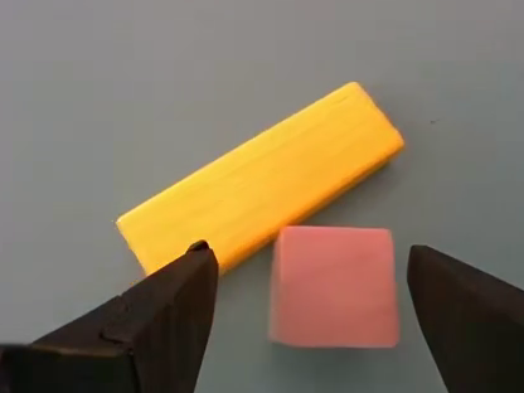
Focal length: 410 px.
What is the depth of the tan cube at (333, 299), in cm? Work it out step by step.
Actual size ≈ 3.0 cm
Opposite edges: (333, 346), (335, 226)
Size in the image = √((335 − 333)² + (346 − 226)²) = 120 px
Depth = focal length × actual size / size in the image = 410 × 3.0 / 120 = 10.2 cm
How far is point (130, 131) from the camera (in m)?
0.14
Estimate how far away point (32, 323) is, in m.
0.12
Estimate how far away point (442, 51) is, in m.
0.17
